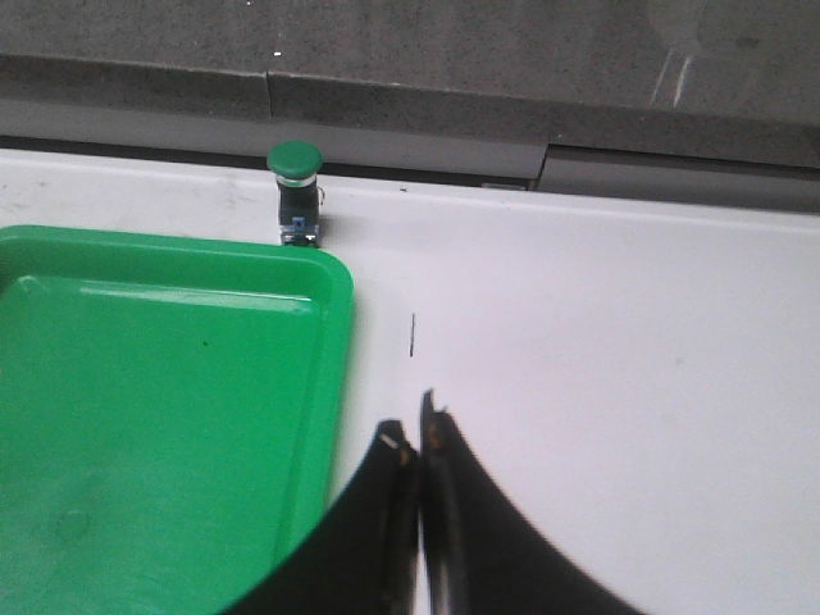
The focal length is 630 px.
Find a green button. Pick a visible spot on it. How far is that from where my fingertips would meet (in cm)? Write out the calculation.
Where the fingertips would meet: pixel (422, 465), depth ≈ 11.7 cm
Green button: pixel (295, 159), depth ≈ 44.3 cm
Ahead = object depth - fingertip depth = 44.3 - 11.7 = 32.6 cm
Right of the fingertips ≈ -8.1 cm
Down from the fingertips ≈ -12.5 cm
Total distance = √(ahead² + right² + down²) = √(32.6² + (-8.1)² + (-12.5)²) = 35.8 cm
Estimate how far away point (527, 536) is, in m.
0.075
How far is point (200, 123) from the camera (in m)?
0.523
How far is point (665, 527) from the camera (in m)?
0.366
